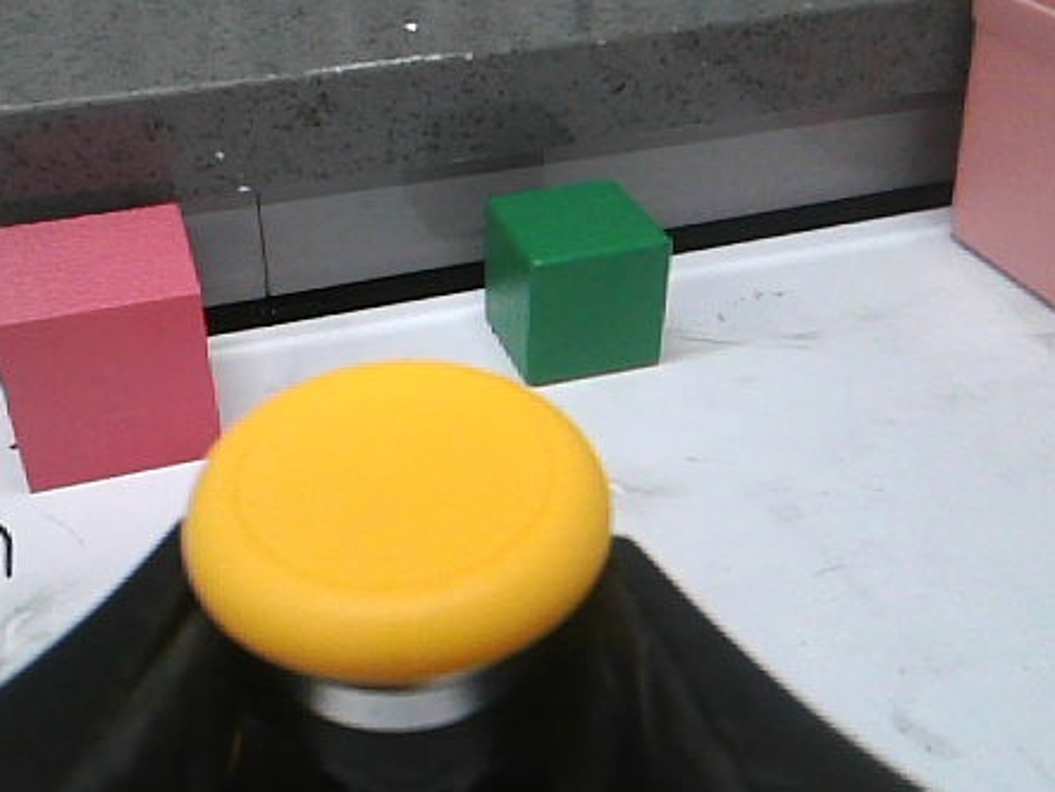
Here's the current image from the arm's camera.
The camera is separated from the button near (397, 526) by 98 mm.
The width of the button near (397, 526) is 38 mm.
